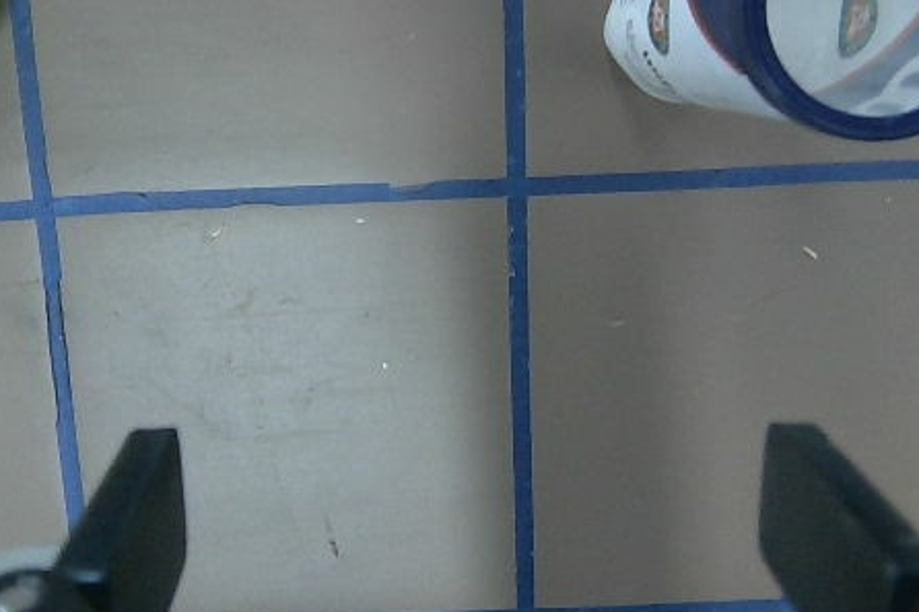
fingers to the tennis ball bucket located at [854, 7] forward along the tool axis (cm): 17.3
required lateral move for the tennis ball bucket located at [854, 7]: right
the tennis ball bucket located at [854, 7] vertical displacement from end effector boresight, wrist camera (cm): up: 7.1
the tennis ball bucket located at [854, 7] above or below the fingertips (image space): above
